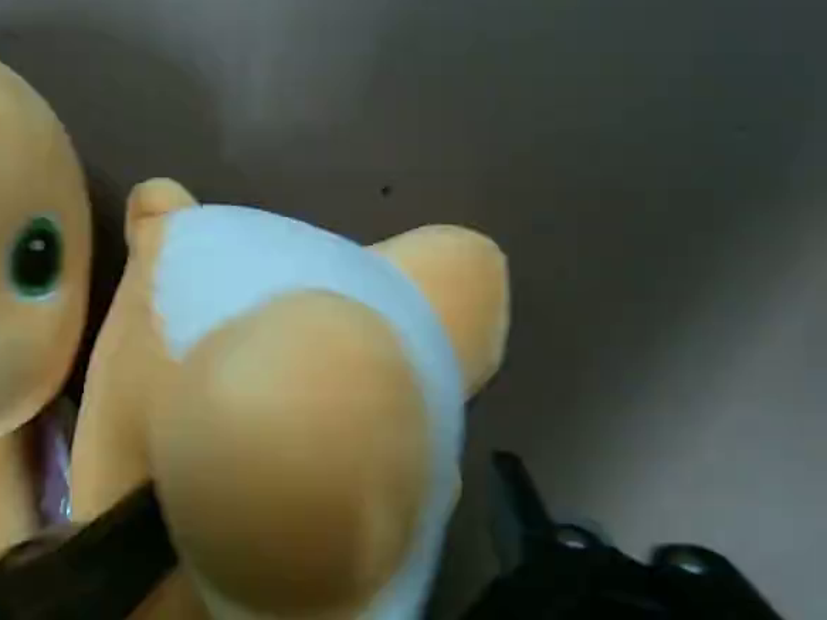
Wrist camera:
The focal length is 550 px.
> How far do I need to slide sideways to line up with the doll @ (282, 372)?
left 1.1 cm
